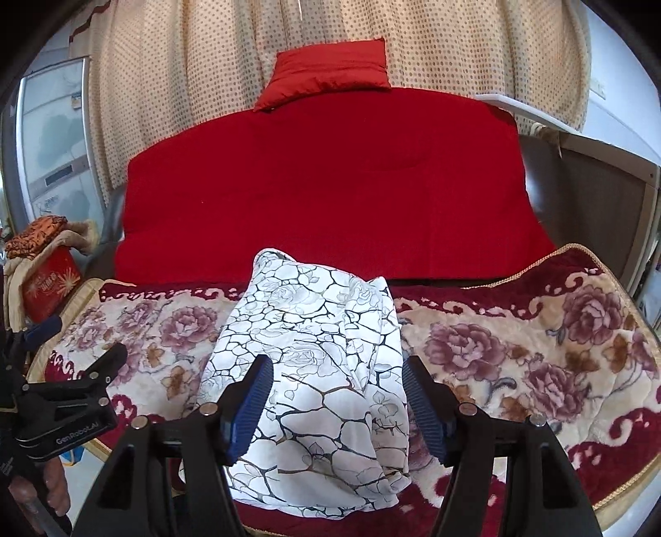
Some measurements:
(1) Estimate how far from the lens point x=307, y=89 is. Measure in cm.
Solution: The depth is 55.2 cm.
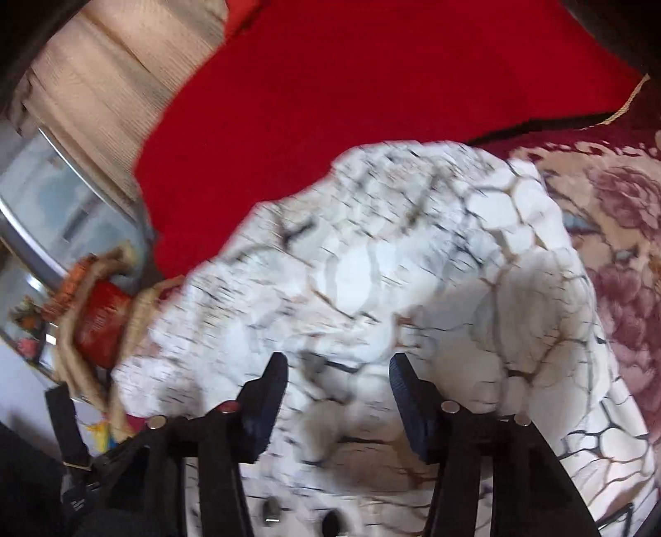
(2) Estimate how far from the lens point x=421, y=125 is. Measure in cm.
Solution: The depth is 28.8 cm.
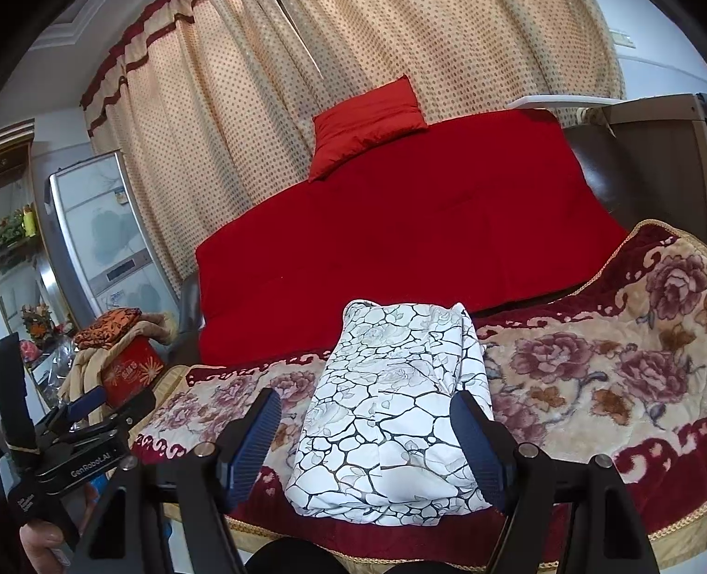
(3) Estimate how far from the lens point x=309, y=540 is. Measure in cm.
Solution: The depth is 25.8 cm.
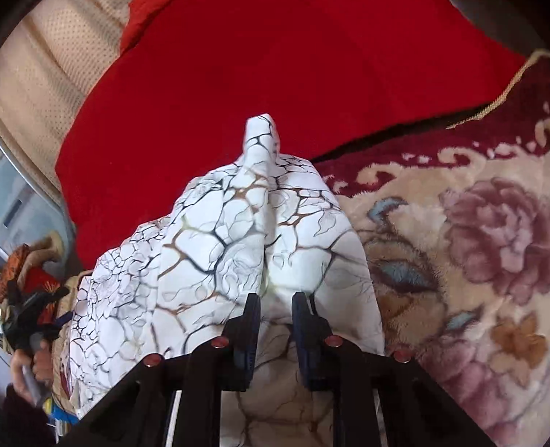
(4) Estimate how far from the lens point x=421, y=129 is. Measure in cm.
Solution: The depth is 25.6 cm.
